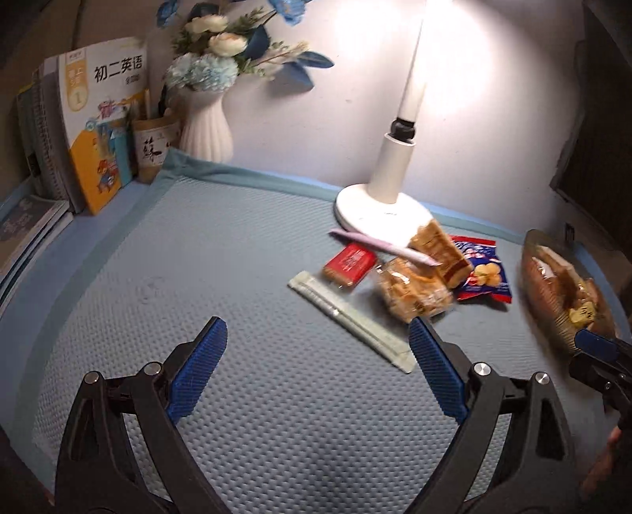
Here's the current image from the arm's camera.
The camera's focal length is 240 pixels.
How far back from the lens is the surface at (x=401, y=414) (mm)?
It's 152 millimeters away.
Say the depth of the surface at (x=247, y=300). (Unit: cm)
The camera is 21.4 centimeters from the surface at (x=247, y=300).
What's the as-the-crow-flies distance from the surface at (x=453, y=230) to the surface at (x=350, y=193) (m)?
0.185 meters or so.
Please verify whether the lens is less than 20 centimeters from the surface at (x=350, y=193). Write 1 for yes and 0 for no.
0
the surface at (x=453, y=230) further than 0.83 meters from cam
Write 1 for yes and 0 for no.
0
